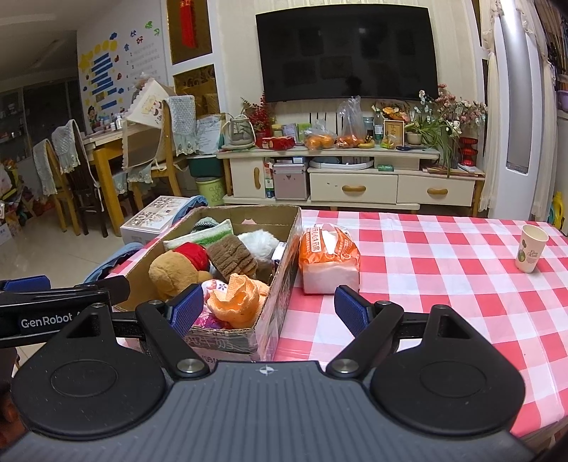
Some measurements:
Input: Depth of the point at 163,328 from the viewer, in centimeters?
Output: Maybe 7 centimeters.
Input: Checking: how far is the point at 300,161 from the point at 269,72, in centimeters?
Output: 66 centimeters or so.
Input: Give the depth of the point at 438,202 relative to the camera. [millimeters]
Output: Estimated at 1307 millimeters.
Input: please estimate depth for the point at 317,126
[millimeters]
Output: Approximately 1575 millimeters.
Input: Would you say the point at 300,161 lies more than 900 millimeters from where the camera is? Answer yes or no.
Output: Yes.
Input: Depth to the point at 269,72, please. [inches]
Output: I'd say 60 inches.
